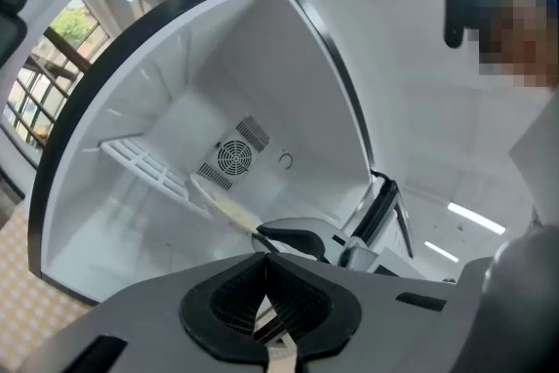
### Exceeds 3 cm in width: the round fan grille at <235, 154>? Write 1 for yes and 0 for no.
1

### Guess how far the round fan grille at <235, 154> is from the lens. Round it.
0.33 m

